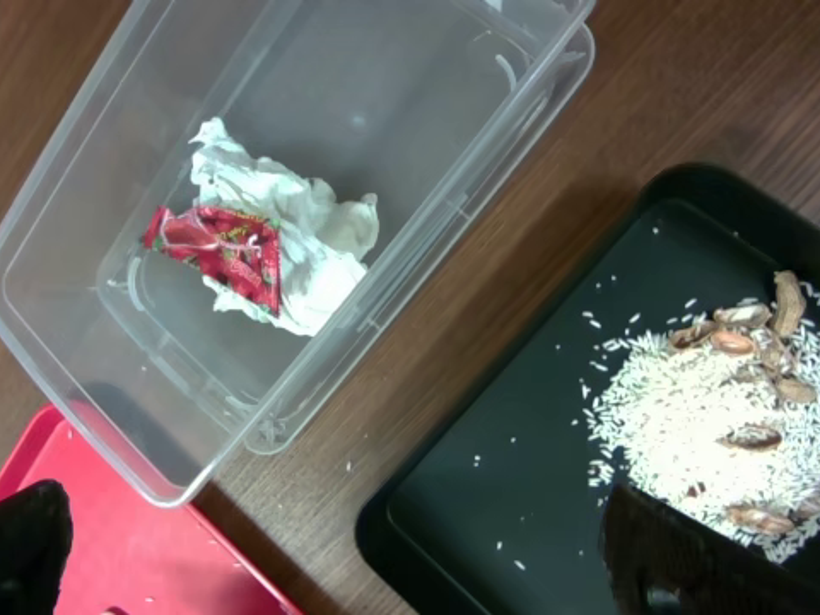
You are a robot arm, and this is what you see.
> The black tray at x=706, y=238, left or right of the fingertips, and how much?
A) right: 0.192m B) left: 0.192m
A)
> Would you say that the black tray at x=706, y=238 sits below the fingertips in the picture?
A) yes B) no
B)
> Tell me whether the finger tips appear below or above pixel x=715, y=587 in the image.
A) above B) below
A)
